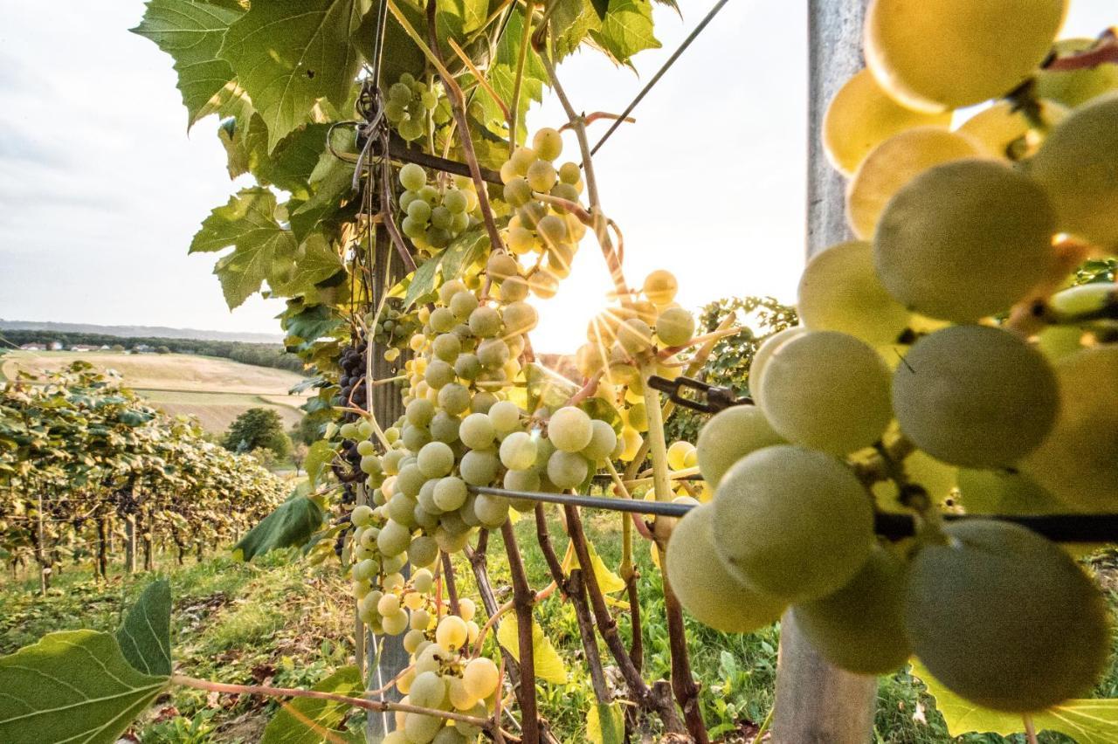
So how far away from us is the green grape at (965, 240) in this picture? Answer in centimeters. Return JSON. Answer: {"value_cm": 5.6}
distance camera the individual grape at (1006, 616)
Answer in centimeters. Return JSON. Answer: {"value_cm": 5.3}
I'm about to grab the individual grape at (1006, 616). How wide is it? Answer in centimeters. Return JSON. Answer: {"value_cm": 1.8}
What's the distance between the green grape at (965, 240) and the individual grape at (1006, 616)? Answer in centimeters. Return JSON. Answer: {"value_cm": 3.1}
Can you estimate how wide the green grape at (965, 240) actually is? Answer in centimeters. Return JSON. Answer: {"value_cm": 1.6}
